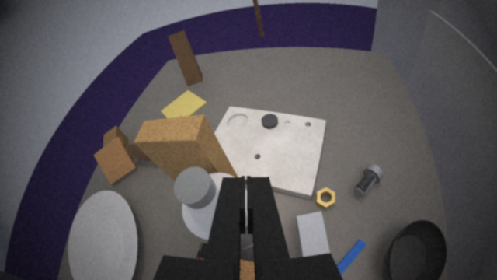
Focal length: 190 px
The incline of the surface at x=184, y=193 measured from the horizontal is 0°.
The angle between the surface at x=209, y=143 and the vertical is 0°.
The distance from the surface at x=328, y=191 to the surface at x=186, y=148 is 0.19 m.
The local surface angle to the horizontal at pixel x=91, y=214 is 21°.
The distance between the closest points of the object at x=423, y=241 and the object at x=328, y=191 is 0.10 m.
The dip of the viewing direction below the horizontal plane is 52°.
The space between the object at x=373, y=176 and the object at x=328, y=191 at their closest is 0.03 m.
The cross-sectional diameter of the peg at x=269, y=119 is 0.03 m.
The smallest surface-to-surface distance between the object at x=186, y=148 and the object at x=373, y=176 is 0.17 m.
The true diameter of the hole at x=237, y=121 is 0.04 m.
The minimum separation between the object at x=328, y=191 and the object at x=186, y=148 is 0.11 m.
